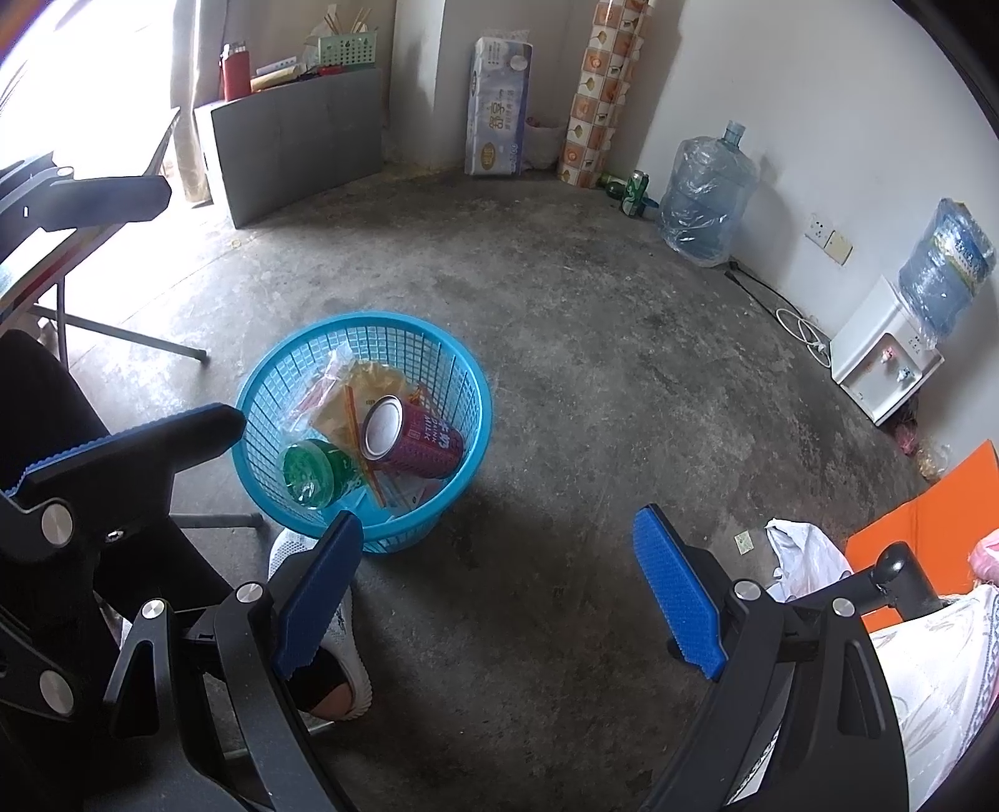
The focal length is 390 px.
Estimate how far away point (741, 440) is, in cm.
62.1
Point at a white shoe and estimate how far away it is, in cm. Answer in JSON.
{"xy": [338, 641], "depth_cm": 32.6}
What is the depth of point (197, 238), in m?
0.794
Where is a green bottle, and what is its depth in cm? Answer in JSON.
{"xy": [317, 472], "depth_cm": 31.5}
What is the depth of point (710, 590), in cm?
6.9
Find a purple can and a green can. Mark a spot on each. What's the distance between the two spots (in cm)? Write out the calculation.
Purple can: pixel (400, 435), depth: about 31.9 cm
Green can: pixel (640, 182), depth: about 97.5 cm
Difference in the image plane: about 90.5 cm
Depth difference = 97.5 - 31.9 = 65.6 cm
Distance = sqrt(difference in the image plane^2 + depth difference^2) = sqrt(90.5^2 + 65.6^2) = 111.8 cm
